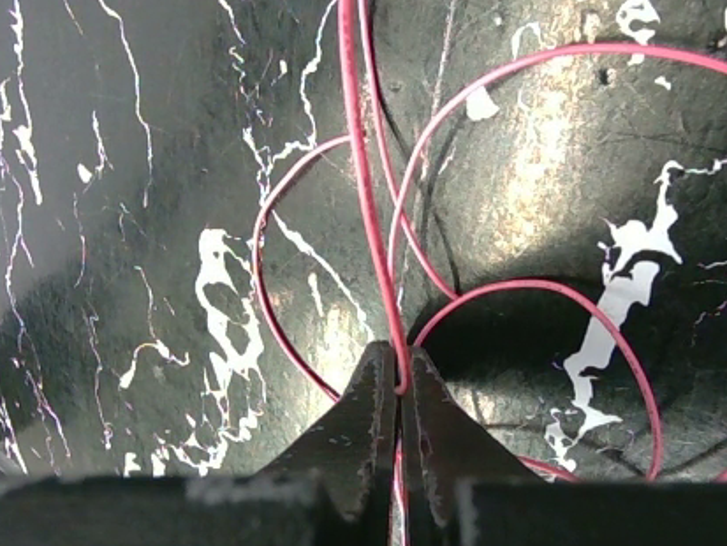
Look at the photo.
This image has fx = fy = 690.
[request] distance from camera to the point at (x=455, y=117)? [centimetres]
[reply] Maybe 12.3 cm.
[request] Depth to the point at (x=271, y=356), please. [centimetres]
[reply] It's roughly 18.5 cm from the lens.
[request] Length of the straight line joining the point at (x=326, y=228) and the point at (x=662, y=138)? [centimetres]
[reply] The distance is about 7.5 cm.
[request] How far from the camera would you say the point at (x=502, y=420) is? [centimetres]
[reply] The point at (x=502, y=420) sits about 14.3 cm away.
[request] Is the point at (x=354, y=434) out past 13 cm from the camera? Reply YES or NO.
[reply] NO
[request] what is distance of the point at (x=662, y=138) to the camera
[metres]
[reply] About 0.101 m from the camera.
